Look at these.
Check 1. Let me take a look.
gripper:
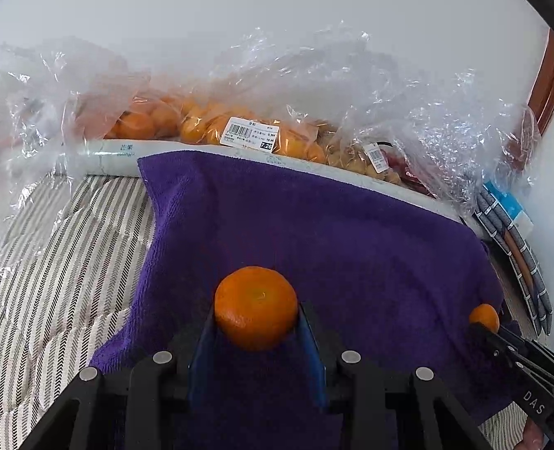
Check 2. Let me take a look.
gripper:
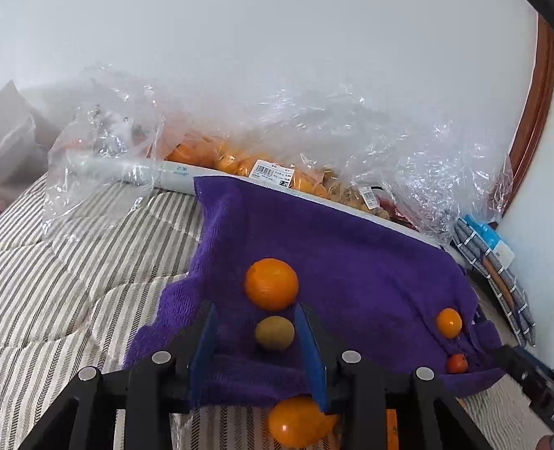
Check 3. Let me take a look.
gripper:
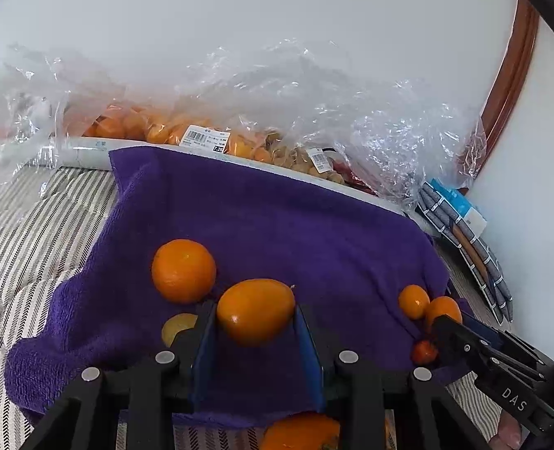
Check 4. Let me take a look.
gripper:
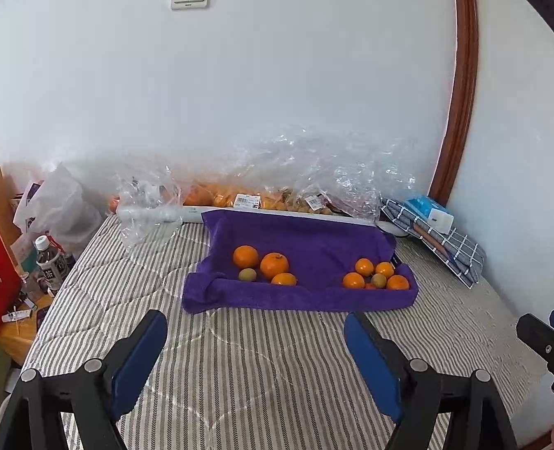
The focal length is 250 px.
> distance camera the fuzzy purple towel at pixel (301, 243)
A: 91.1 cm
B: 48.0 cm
B: 48.0 cm
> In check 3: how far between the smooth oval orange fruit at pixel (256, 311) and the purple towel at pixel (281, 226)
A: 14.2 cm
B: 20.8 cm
A: 14.2 cm
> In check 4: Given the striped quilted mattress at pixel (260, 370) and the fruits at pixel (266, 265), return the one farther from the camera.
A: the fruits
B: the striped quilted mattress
A: the fruits
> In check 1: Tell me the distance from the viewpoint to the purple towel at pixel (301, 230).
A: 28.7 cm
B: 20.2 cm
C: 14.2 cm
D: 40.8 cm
B: 20.2 cm
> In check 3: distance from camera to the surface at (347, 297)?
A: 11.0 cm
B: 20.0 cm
B: 20.0 cm
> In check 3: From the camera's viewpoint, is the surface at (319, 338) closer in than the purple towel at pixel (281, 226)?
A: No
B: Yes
B: Yes
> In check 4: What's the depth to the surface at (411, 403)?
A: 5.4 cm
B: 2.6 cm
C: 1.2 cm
A: 5.4 cm
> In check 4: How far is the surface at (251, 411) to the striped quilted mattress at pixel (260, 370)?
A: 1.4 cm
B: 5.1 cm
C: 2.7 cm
B: 5.1 cm
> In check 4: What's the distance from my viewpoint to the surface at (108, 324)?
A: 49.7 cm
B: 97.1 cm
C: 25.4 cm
C: 25.4 cm
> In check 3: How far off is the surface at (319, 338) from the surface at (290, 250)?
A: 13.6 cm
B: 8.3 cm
A: 13.6 cm
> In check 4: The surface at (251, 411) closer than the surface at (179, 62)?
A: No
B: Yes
B: Yes
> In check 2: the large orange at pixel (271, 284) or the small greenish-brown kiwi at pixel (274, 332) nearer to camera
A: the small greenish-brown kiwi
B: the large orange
A: the small greenish-brown kiwi
